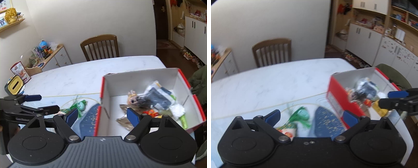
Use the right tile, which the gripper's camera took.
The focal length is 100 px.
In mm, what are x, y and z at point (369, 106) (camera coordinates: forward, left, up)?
(349, -236, -75)

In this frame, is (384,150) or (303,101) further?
(303,101)

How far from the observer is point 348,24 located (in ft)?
6.867

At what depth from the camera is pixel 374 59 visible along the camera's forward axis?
1.757 m

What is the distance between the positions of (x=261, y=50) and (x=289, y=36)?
1.286ft

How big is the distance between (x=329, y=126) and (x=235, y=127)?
0.280 m

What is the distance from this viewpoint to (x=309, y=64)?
22.43 inches

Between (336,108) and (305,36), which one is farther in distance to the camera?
(305,36)

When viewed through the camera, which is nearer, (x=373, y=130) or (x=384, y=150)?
(x=384, y=150)

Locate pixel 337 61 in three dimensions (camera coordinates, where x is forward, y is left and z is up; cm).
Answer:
(63.2, -16.8, 18.7)

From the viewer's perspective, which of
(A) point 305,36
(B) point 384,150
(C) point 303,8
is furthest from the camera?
(A) point 305,36

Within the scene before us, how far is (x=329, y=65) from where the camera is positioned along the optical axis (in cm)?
57.5

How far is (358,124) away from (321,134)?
22.5 centimetres

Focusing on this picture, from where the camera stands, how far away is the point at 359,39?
6.374 feet

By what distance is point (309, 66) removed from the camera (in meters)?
0.553

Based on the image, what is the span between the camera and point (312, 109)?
343 mm

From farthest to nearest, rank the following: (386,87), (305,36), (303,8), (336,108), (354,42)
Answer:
(354,42) > (305,36) > (303,8) > (386,87) > (336,108)

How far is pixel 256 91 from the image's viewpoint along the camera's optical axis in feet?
1.260

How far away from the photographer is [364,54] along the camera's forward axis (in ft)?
6.499

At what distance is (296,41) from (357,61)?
178.0 centimetres

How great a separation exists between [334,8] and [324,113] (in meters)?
3.202

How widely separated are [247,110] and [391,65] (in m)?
2.169

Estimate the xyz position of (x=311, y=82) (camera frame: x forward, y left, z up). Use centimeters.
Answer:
(44.9, 0.7, 2.6)
